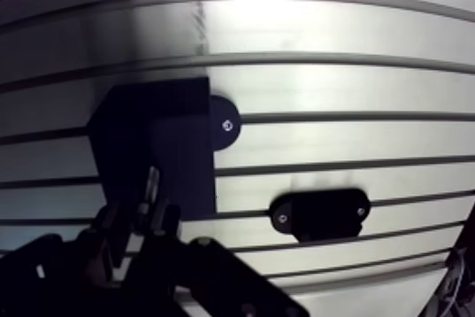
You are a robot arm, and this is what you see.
Prompt: Which of the small black holder at <320, 215> or the screw at <227, 124> is the shorter distance from the camera?
Response: The screw

Prompt: Width of the small black holder at <320, 215> please. Give it in mm.
Response: 45 millimeters

